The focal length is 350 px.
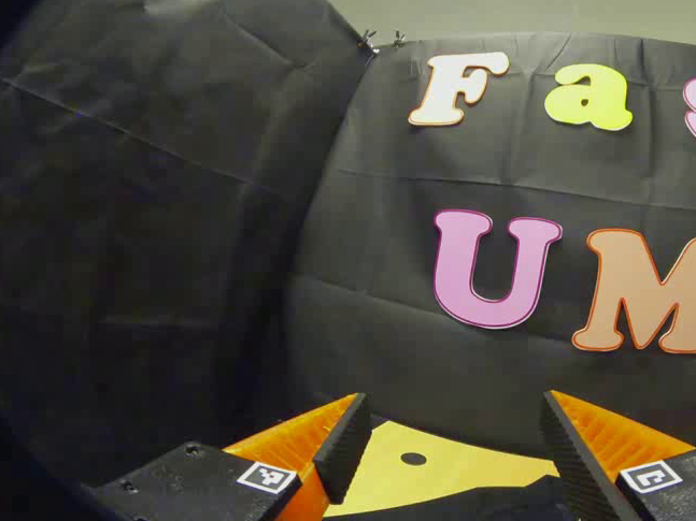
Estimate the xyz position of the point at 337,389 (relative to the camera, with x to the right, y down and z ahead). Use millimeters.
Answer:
(-57, 441, 979)

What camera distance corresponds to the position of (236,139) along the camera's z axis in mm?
772

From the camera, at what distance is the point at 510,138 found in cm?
75.0

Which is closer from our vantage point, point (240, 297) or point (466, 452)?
point (466, 452)

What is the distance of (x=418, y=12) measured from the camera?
939 millimetres

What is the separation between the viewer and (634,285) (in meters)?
0.529

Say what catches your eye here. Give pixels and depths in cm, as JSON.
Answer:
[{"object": "yellow-tan table", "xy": [416, 487], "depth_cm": 49.1}]

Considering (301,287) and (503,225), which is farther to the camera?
(301,287)

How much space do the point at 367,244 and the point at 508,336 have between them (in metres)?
0.476

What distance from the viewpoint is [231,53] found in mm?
652

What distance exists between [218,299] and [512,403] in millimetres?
767

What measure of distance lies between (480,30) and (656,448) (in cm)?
133.5

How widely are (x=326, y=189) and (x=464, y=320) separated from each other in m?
0.637

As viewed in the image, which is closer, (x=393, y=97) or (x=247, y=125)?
(x=247, y=125)

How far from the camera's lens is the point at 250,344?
95.5 cm

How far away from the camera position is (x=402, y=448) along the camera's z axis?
66.3cm

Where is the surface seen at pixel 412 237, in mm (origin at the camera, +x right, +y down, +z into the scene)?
(169, -67, 883)

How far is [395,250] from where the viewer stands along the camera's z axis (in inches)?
35.74
